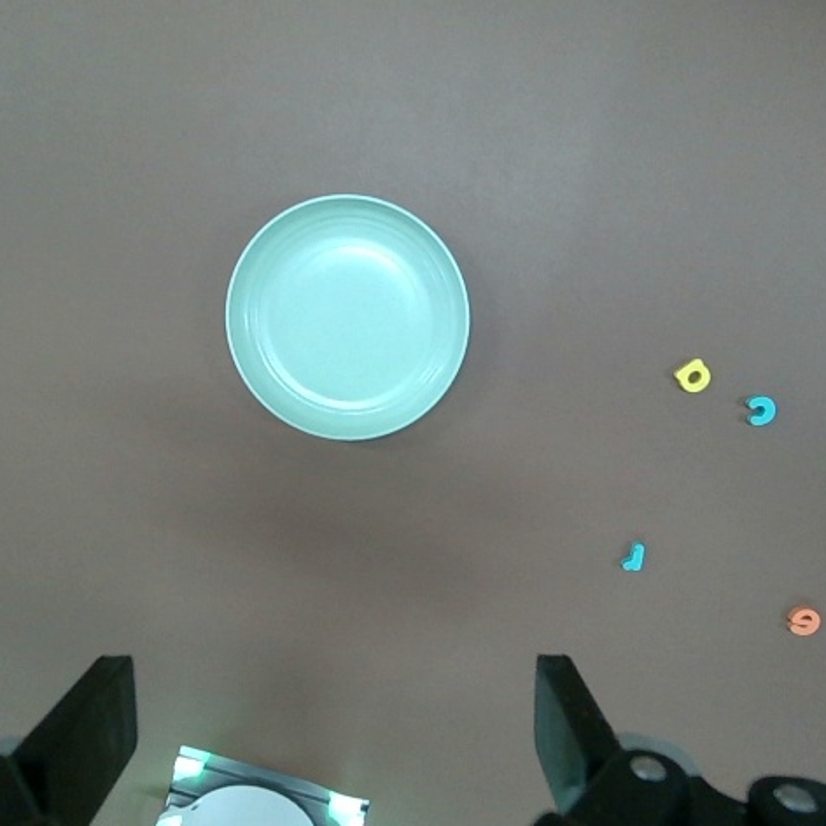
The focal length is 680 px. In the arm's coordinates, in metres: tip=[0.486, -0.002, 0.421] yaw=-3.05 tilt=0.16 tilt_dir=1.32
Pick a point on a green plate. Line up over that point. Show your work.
Green plate: pixel (345, 296)
Going straight down, the gripper lands at: (393, 371)
Gap right in the picture ~ -0.038 m
Gap up in the picture ~ 0.064 m
Picture right, in the arm's axes = (cos(yaw), sin(yaw)) = (cos(-3.05), sin(-3.05)) = (-0.996, -0.091)
Picture up, in the arm's axes = (-sin(yaw), cos(yaw)) = (0.091, -0.996)
Move = gap right * picture right + gap up * picture up = -0.038 * (-0.996, -0.091) + 0.064 * (0.091, -0.996) = (0.044, -0.060) m
New position = tip + move = (0.486, -0.002) + (0.044, -0.060) = (0.530, -0.062) m
Length of the move = sqrt(0.044**2 + (-0.060)**2) = 0.074 m
Lined up to begin with (within 0.02 m)? 0.074 >= 0.02, so no
